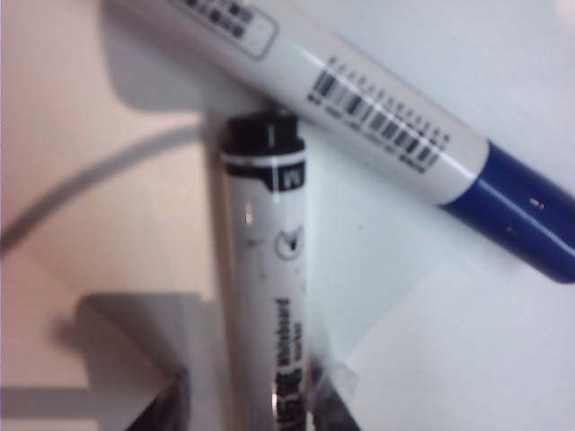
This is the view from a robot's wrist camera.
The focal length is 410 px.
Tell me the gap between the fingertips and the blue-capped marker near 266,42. Roughly 72 mm.
